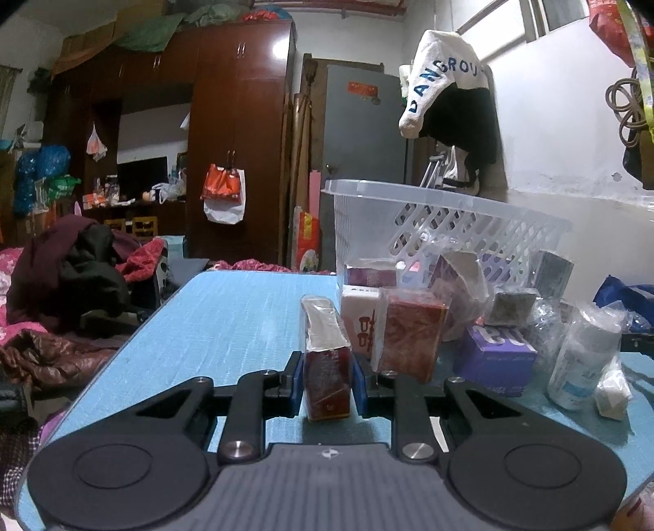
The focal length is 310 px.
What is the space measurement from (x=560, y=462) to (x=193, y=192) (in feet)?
8.385

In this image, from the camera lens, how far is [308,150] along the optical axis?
248.0 centimetres

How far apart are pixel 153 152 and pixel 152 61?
96.3 cm

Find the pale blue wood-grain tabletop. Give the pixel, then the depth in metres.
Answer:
(229, 323), 0.265 metres

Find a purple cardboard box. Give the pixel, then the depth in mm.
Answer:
(495, 355), 171 mm

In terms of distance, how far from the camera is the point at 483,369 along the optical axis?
0.175 meters

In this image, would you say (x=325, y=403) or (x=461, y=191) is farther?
(x=461, y=191)

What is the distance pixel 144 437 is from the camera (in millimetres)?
57

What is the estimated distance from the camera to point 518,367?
172 millimetres

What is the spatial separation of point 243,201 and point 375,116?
4.509 feet

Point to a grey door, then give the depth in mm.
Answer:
(364,135), 2405 mm

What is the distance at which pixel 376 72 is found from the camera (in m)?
2.199

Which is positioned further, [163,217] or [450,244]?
[163,217]

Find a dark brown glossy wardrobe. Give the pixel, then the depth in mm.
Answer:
(241, 135), 2072 mm

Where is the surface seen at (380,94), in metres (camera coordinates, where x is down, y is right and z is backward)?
(-1.721, 0.479, -2.276)

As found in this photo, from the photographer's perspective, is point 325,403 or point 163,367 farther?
point 163,367

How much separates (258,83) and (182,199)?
1.129 m

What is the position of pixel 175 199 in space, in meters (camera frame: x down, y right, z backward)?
(-0.739, -1.267, -2.238)

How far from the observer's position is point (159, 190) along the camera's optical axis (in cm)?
221.3

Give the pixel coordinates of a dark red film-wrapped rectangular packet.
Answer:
[327,364]

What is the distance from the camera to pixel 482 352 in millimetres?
173

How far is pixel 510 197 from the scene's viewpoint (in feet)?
3.563
